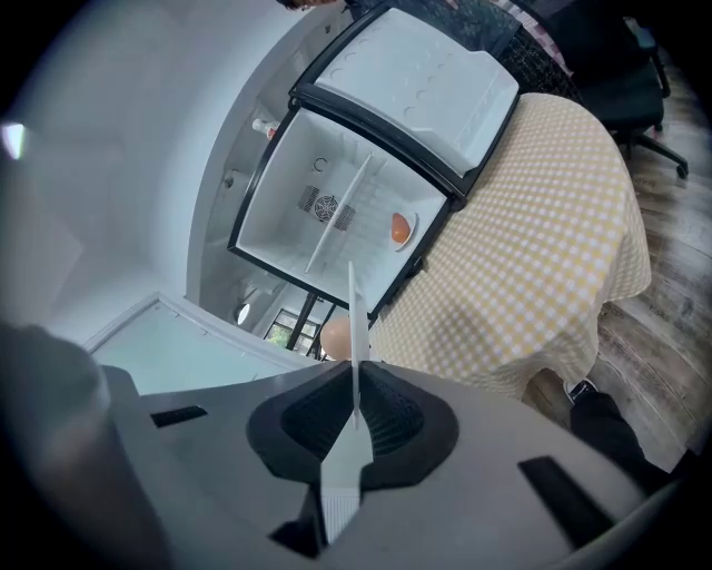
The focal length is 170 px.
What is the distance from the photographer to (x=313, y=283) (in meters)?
0.439

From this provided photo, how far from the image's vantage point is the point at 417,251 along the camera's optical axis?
0.424 metres

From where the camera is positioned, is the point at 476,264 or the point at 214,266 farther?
the point at 214,266

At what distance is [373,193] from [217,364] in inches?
62.67

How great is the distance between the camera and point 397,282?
0.456 m

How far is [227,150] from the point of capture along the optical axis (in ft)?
3.216

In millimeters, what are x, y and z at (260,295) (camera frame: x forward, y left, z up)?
(3919, 2472, -347)

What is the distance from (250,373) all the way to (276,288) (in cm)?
319.7

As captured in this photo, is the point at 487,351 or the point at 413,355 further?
the point at 413,355

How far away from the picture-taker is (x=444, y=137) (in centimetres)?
25.6

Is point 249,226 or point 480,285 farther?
point 249,226

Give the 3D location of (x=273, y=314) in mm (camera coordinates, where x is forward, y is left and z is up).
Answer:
(4158, 2265, -869)

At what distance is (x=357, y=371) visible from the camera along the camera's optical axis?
102mm

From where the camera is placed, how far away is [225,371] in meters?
1.021

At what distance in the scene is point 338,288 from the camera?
1.587 feet

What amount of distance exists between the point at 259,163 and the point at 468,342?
559 mm

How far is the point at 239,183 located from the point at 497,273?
4001 millimetres

